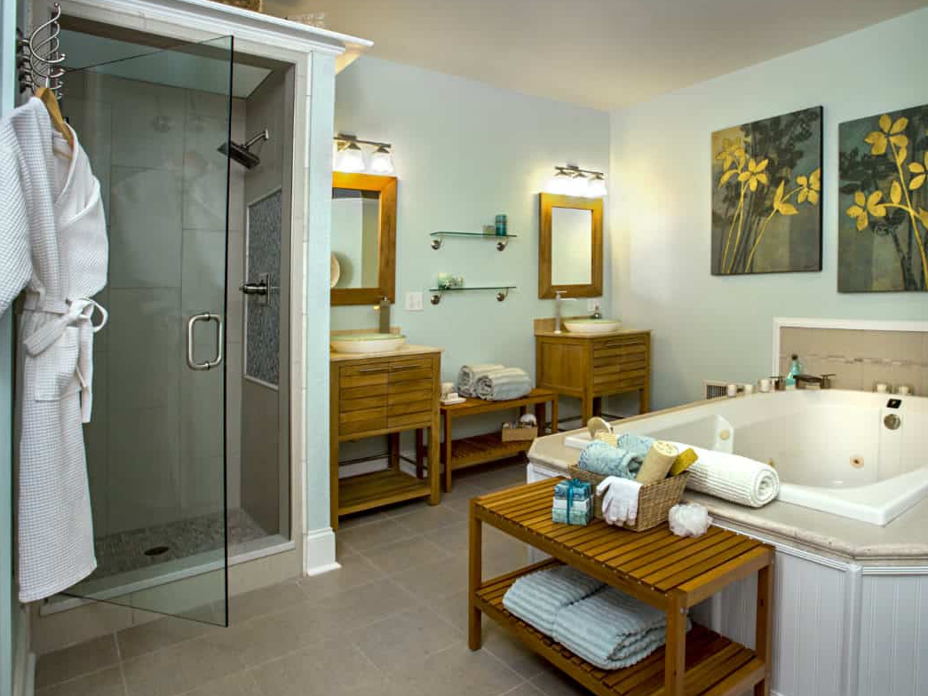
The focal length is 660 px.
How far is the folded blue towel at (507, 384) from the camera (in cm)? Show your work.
Edge pixels: (474, 386), (533, 381)
True span ≈ 35.3 cm
Span in the image = √((533 - 474)² + (386 - 381)²) = 59 px
Depth = focal length · true span / span in the image = 660 · 35.3 / 59 = 394.9 cm
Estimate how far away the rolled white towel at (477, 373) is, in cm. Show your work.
Edge pixels: (496, 364), (464, 397)
True span ≈ 28.4 cm
Span in the image = √((496 - 464)² + (397 - 364)²) = 46 px
Depth = focal length · true span / span in the image = 660 · 28.4 / 46 = 407.5 cm
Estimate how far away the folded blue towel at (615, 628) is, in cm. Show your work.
Edge pixels: (553, 628), (666, 628)
True span ≈ 29.4 cm
Span in the image = 666 - 553 = 113 px
Depth = focal length · true span / span in the image = 660 · 29.4 / 113 = 171.7 cm
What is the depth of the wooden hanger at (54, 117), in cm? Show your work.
Edge pixels: (40, 87), (74, 146)
True span ≈ 16.4 cm
Span in the image = √((74 - 40)² + (146 - 87)²) = 68 px
Depth = focal length · true span / span in the image = 660 · 16.4 / 68 = 159.2 cm
